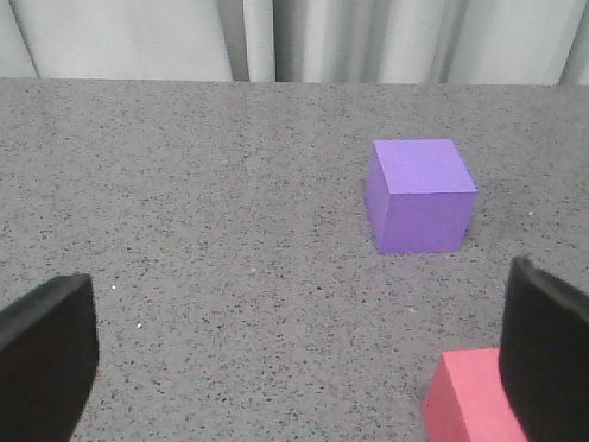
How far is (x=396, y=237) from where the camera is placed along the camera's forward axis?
419mm

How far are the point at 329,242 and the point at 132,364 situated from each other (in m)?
0.161

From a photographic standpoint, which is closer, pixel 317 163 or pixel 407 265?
pixel 407 265

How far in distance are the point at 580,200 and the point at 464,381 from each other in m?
0.261

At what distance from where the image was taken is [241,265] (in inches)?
16.49

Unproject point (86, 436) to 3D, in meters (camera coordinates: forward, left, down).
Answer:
(0.329, 0.113, 0.116)

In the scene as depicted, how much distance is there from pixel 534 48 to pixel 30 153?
0.499 meters

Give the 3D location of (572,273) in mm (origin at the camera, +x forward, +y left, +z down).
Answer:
(423, -199, 37)

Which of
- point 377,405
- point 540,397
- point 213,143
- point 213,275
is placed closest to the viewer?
point 540,397

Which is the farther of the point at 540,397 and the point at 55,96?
the point at 55,96

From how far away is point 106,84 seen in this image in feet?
1.917

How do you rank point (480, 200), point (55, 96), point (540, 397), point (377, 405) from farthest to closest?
point (55, 96) > point (480, 200) > point (377, 405) > point (540, 397)

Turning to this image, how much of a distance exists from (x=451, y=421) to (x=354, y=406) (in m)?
0.067

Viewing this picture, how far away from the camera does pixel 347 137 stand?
21.06 inches

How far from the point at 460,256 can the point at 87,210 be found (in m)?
0.285

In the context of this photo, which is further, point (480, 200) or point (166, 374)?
point (480, 200)

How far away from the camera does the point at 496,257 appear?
1.417 feet

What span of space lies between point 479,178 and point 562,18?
20.7 centimetres

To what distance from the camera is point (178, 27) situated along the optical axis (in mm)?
558

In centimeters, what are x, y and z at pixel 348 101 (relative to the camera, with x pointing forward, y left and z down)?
(58.0, -5.5, -12.1)

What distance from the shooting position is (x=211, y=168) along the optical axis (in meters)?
0.496

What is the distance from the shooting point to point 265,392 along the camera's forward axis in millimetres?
350

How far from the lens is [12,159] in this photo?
0.494 m
